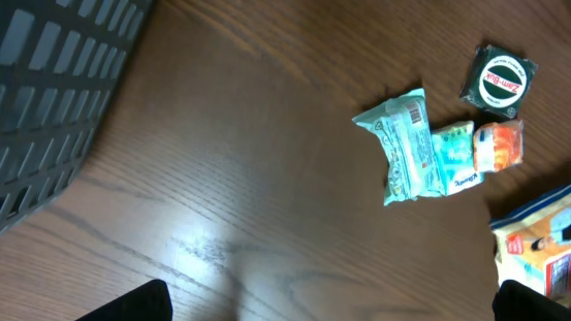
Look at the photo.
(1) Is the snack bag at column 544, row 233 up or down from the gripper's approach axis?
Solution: Down
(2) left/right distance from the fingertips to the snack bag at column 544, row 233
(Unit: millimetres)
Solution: Right by 259 millimetres
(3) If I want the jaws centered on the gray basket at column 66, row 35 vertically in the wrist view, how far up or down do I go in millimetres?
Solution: Up by 64 millimetres
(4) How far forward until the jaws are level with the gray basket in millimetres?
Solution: 147 millimetres
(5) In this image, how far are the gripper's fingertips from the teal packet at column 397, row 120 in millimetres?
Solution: 280 millimetres
